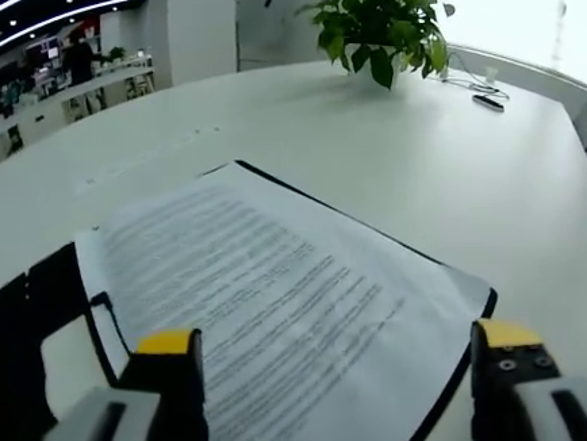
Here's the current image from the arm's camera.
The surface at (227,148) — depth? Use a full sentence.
In this image, the depth of the surface at (227,148) is roughly 15.3 inches.
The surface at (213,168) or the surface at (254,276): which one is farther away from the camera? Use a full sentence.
In this photo, of the surface at (213,168) and the surface at (254,276), the more distant one is the surface at (213,168).
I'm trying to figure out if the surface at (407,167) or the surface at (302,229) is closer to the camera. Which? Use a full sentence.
Out of the surface at (407,167) and the surface at (302,229), closest to the camera is the surface at (302,229).
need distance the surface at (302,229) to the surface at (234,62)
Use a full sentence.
Measured point to point, the surface at (302,229) and the surface at (234,62) are 115.1 inches apart.
